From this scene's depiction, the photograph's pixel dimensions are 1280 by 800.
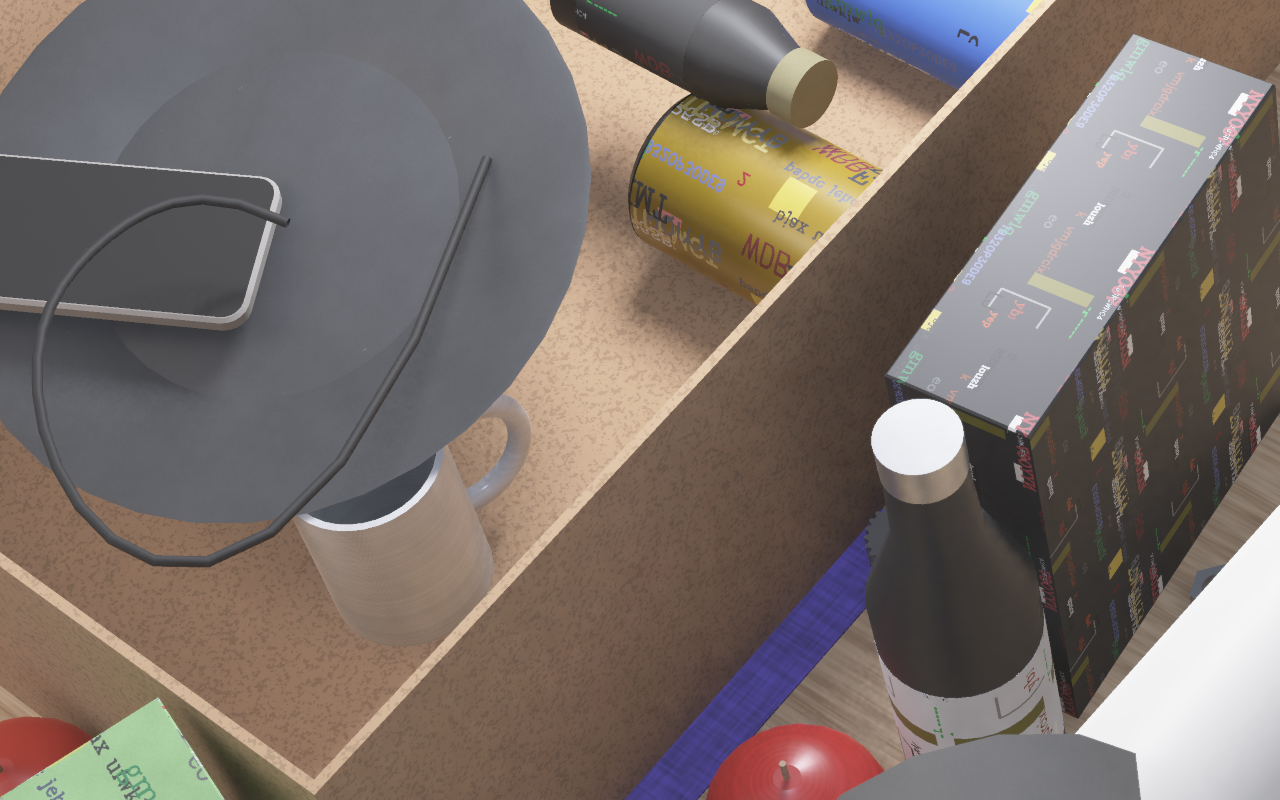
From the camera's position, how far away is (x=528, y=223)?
4.353 ft

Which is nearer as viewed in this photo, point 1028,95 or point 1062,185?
point 1062,185

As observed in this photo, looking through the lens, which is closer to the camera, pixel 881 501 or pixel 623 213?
pixel 881 501

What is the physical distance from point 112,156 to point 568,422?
21.8 cm

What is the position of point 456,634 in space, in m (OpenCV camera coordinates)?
(-0.063, 0.080, 1.153)

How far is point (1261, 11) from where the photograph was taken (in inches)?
55.56

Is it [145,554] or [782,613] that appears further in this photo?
[782,613]

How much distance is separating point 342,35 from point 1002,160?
0.283 meters

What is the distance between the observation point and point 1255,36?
1.418m

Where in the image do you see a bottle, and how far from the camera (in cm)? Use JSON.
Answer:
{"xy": [952, 596], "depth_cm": 112.9}

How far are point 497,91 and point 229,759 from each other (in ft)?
1.041

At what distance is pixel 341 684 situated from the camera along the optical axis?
53.23 inches

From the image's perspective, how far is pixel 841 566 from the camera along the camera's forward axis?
4.400 feet

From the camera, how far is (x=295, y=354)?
4.383ft

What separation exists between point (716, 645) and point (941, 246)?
0.578ft

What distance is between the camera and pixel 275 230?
1360 mm

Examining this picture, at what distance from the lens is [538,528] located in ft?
4.521

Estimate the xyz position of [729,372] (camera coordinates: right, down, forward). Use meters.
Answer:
(0.032, -0.010, 1.209)
